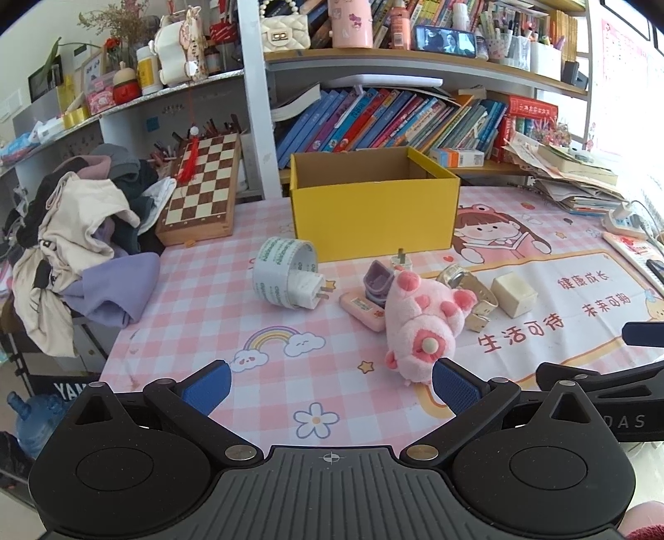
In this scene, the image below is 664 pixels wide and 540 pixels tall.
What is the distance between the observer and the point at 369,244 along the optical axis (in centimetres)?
44.6

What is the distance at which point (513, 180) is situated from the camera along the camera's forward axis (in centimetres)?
74.2

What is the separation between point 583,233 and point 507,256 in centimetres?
27.9

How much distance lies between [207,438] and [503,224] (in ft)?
2.01

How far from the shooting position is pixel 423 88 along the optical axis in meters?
0.64

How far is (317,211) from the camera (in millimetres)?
403

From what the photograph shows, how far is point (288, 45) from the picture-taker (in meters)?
0.49

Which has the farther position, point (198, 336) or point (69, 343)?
point (69, 343)

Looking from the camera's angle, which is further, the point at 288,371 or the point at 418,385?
the point at 288,371

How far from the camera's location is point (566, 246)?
467 millimetres

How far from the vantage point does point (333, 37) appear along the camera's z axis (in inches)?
19.42

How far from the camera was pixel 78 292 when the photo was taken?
0.37m

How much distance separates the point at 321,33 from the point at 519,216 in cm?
59.2

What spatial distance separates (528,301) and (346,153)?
1.375 ft

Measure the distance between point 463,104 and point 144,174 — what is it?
80.3 centimetres

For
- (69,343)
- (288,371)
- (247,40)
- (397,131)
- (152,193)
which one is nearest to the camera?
(288,371)

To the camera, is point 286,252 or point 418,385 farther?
point 286,252

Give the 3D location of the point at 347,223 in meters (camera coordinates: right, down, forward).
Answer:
(0.020, -0.087, 0.420)

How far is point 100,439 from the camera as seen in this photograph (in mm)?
53

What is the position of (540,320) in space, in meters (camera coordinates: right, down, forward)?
(0.265, 0.043, 0.330)

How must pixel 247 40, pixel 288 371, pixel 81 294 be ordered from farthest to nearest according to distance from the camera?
1. pixel 247 40
2. pixel 81 294
3. pixel 288 371

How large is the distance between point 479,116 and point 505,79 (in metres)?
0.17

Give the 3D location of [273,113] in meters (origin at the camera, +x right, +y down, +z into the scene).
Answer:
(-0.130, -0.381, 0.595)
